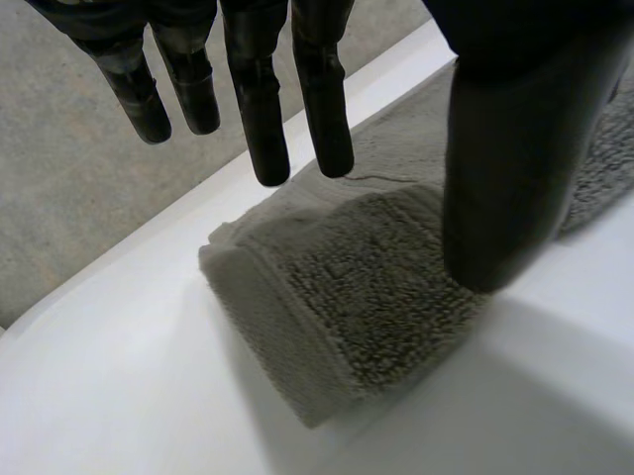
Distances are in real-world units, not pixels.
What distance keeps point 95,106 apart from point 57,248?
0.206 meters

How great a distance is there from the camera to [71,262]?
55.6cm

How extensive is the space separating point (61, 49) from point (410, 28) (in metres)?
0.537

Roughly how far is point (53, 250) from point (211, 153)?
261mm

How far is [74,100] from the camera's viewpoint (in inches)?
20.06

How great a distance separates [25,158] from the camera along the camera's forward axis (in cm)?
50.4

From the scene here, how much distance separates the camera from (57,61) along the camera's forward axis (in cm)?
49.2

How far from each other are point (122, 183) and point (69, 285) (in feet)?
0.517

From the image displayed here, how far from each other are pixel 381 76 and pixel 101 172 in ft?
1.393

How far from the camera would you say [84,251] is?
55.9 cm

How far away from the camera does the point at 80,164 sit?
531mm

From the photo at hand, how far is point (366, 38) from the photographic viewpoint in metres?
0.648

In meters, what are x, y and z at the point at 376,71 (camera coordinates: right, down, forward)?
(0.091, -0.262, 0.598)

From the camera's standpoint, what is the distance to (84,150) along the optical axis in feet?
1.733

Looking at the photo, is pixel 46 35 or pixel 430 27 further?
pixel 430 27

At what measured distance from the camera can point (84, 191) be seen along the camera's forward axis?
1.773 feet

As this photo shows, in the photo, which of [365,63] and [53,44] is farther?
[365,63]

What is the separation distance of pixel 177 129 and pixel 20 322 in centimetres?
33.6

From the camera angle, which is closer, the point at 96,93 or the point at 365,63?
the point at 96,93

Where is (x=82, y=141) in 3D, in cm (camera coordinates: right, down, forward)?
(-32.0, -13.6, 52.4)

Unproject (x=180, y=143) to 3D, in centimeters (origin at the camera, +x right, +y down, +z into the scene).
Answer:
(-20.3, -14.4, 57.5)
